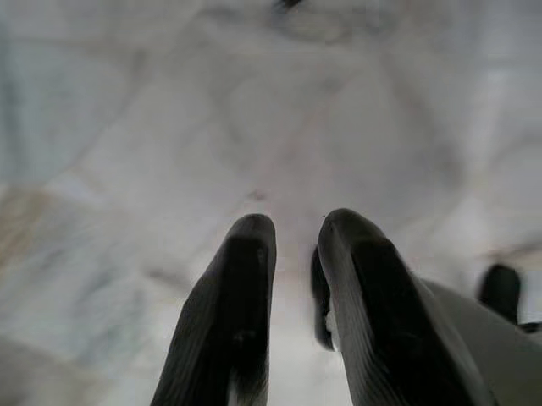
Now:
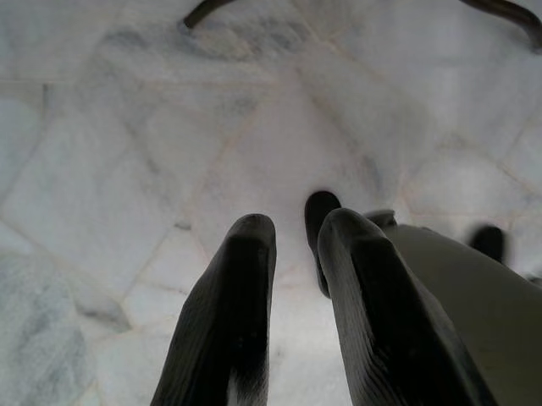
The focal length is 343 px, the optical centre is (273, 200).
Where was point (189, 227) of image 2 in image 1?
[261, 200]
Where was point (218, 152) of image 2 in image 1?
[299, 129]
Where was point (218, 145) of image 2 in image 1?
[299, 122]
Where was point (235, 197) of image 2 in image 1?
[310, 174]
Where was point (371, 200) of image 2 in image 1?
[443, 189]
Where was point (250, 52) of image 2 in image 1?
[340, 37]
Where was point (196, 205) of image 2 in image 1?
[271, 177]
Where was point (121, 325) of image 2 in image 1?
[183, 288]
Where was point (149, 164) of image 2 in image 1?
[230, 134]
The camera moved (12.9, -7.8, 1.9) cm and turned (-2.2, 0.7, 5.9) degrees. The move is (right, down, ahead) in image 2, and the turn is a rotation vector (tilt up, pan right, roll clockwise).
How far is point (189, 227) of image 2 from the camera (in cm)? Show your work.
Same point in image 1: (261, 200)
Lens distortion: small
With the camera's turn undone = (261, 200) rotated by (2.2, -0.7, -5.9) degrees = (256, 188)
Disparity in x = 256 - 189 = 67 px
Pixels from centre = 256 - 273 = -17 px
Depth = (focal length * move right - pixels from centre * move ahead) / disparity = (343 * 12.9 - (-17) * 1.9) / 67 = (4424.7 - (-32.3)) / 67 = 4457 / 67 = 66.5 cm
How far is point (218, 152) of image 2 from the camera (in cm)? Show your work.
Same point in image 1: (299, 129)
Lens distortion: small
With the camera's turn undone = (299, 129) rotated by (2.2, -0.7, -5.9) degrees = (287, 113)
Disparity in x = 287 - 218 = 69 px
Pixels from centre = 287 - 273 = 14 px
Depth = (focal length * move right - pixels from centre * move ahead) / disparity = (343 * 12.9 - 14 * 1.9) / 69 = (4424.7 - 26.6) / 69 = 4398.1 / 69 = 63.7 cm
